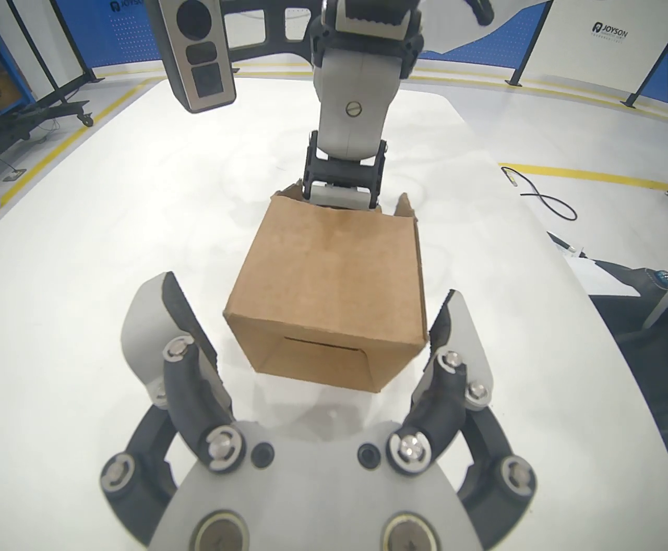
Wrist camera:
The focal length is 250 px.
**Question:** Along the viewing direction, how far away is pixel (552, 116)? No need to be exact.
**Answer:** 201 centimetres

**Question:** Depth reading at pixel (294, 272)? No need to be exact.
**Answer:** 10 centimetres

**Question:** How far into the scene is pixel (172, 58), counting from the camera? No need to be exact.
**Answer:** 13 centimetres

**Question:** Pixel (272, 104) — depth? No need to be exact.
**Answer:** 43 centimetres

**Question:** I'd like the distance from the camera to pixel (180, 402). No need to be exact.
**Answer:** 7 centimetres

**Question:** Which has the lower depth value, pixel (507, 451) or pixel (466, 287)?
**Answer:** pixel (507, 451)

